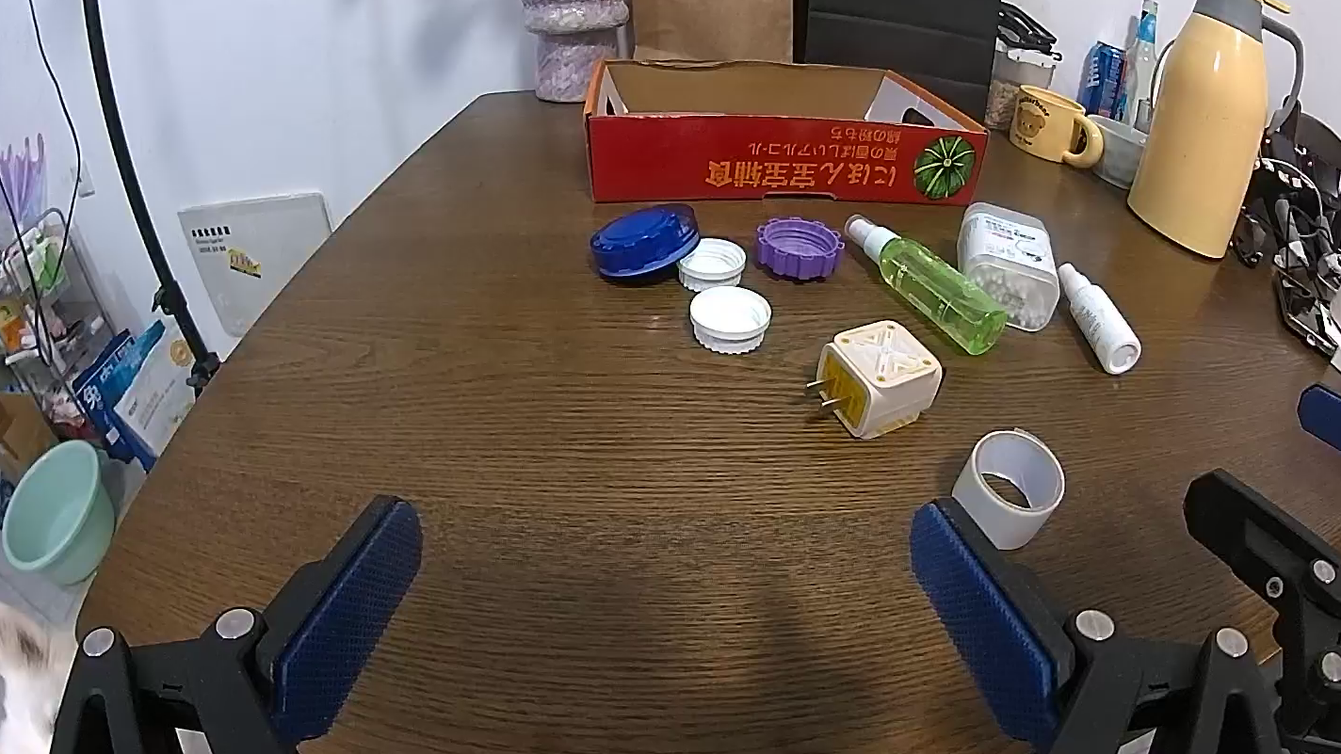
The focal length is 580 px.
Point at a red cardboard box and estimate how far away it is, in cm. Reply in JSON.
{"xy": [675, 131], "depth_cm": 39.9}
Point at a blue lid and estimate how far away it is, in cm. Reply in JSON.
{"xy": [644, 241], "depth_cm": 32.8}
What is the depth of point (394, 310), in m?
0.324
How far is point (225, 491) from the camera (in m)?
0.210
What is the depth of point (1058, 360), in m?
0.285
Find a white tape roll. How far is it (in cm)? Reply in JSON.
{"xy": [1015, 457], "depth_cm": 21.4}
